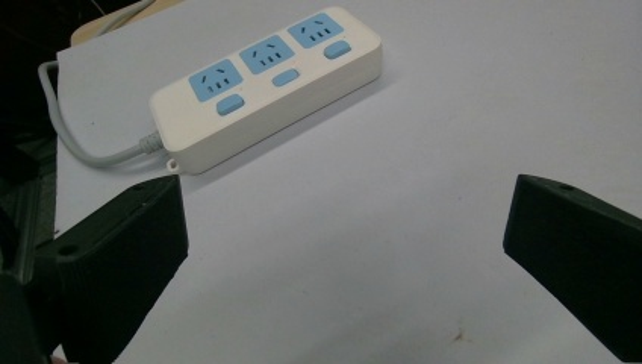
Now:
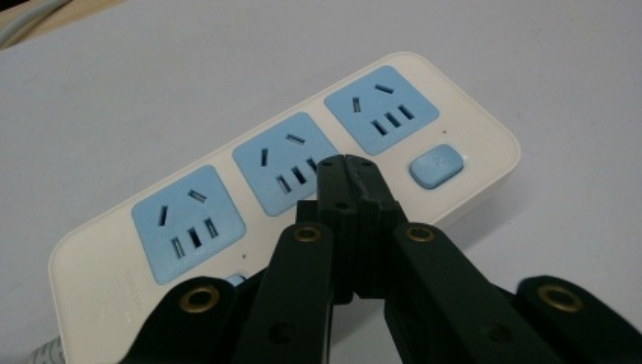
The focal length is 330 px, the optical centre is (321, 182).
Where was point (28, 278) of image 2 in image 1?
[131, 130]
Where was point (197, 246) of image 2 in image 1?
[219, 88]
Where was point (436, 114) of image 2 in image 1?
[342, 30]
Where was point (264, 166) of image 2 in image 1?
[254, 57]
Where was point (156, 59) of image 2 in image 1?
[200, 30]
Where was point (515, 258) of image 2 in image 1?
[385, 103]
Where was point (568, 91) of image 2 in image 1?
[435, 28]
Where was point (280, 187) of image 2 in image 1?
[261, 64]
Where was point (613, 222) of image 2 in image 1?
[442, 84]
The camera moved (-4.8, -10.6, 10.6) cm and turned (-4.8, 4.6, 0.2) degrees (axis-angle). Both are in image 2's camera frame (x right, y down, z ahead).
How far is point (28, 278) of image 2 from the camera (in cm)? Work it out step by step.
Match in image 1: (131, 130)
Lens distortion: small
With the camera's turn undone = (131, 130) rotated by (4.8, -4.6, -0.2) degrees = (90, 98)
Shift in y = 98 - 278 = -180 px
Pixels from centre = 98 - 182 = -84 px
Depth = (focal length · move down - pixels from centre · move ahead) / shift = (330 · (-10.6) - (-84) · 10.6) / (-180) = (-3498 - (-890.4)) / (-180) = -2607.6 / (-180) = 14.5 cm
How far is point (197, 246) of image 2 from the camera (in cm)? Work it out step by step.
Match in image 1: (219, 88)
Lens distortion: small
With the camera's turn undone = (219, 88) rotated by (4.8, -4.6, -0.2) degrees = (185, 54)
Shift in y = 54 - 246 = -192 px
Pixels from centre = 54 - 182 = -128 px
Depth = (focal length · move down - pixels from centre · move ahead) / shift = (330 · (-10.6) - (-128) · 10.6) / (-192) = (-3498 - (-1356.8)) / (-192) = -2141.2 / (-192) = 11.2 cm
